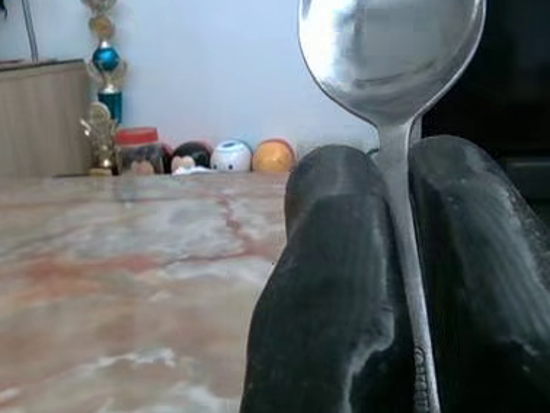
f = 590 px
[request] Pick the farther one: point (x=3, y=282) or point (x=424, y=154). Answer in JSON.
[reply] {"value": "point (x=3, y=282)"}
[request] Tell me: point (x=335, y=63) or point (x=79, y=390), which is nearer the camera? Answer in JSON.
[reply] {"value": "point (x=335, y=63)"}
[request] Estimate the camera's range to point (x=204, y=202). (Unit: cm) Answer in JSON.
[reply] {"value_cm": 78.4}
[request] distance from camera to point (x=476, y=157)? (Unit: cm) Answer in JSON.
[reply] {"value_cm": 8.9}
[request] Measure point (x=204, y=202) to point (x=476, y=157), straight line. (Unit: cm) Answer in JSON.
[reply] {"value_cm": 70.6}
[request] So how far away from us is point (x=259, y=316) in this picture? (Unit: cm) Answer in JSON.
[reply] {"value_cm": 6.9}
